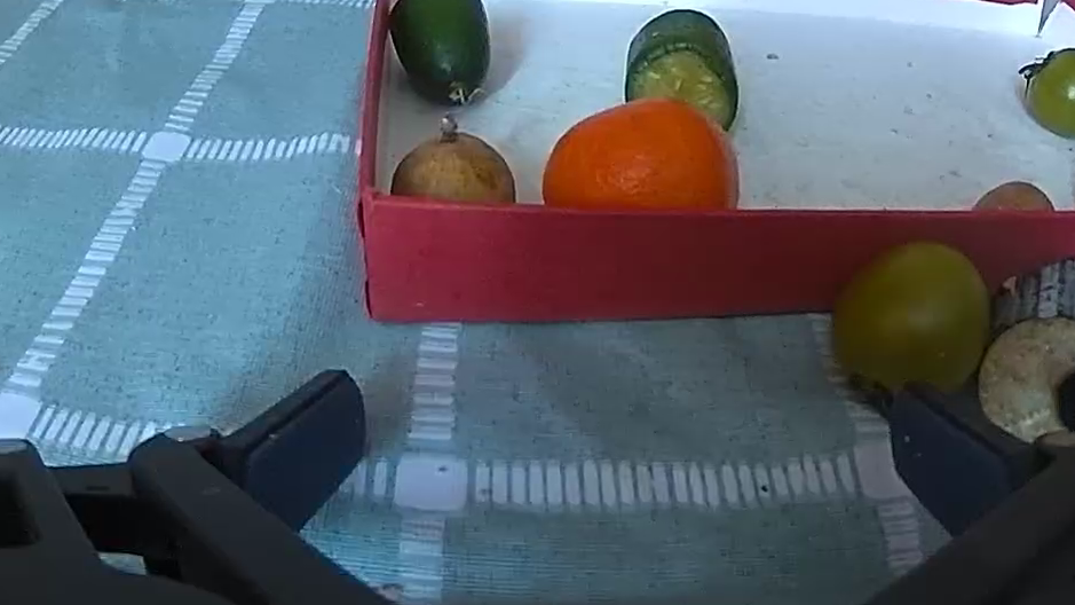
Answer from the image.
Turn the photo upside down with a half-turn. Is the small brown round fruit at (457, 167) then to the left or right of the small orange at (648, 152)?
(a) left
(b) right
Answer: (b) right
Seen from the reverse side of a transparent slide of this photo, which side of the small brown round fruit at (457, 167) is the small orange at (648, 152) on: right or left?
(a) left
(b) right
Answer: (a) left
